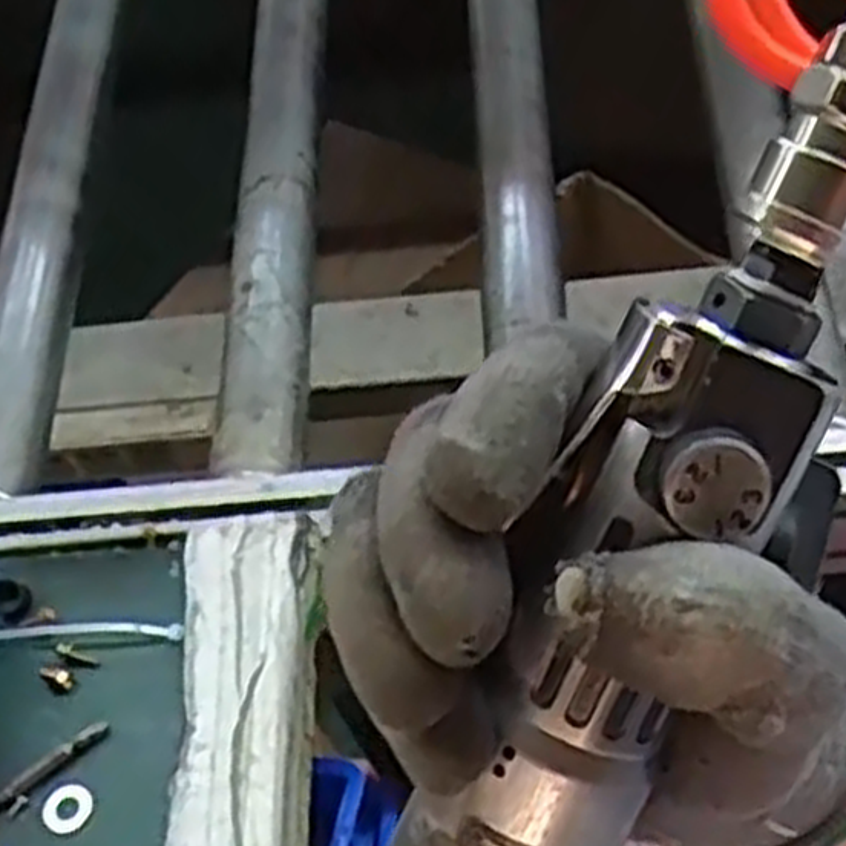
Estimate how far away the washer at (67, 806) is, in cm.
51.4
